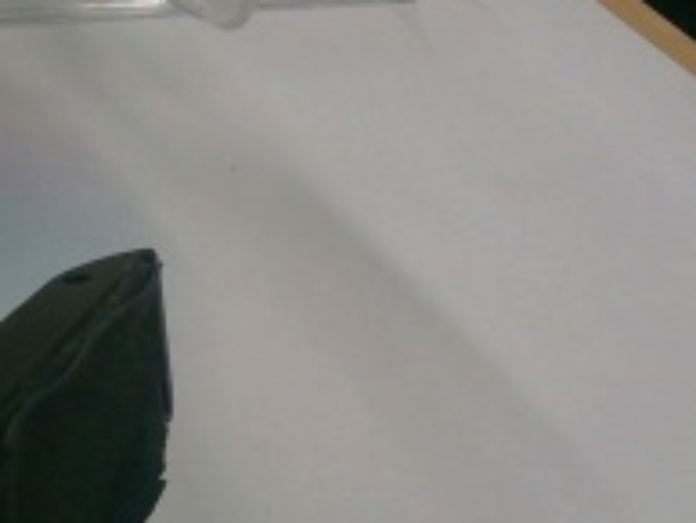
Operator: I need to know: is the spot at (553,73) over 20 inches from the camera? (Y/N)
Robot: N.
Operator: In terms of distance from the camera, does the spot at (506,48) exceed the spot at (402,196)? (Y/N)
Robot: Y.
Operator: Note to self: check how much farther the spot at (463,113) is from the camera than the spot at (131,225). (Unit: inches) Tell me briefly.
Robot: About 3.8 inches.
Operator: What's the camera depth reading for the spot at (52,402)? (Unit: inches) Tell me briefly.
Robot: 2.7 inches, roughly.
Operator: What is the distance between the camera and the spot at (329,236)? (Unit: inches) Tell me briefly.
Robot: Maybe 10.7 inches.
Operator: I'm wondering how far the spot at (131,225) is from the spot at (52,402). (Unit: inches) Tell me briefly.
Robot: About 7.4 inches apart.
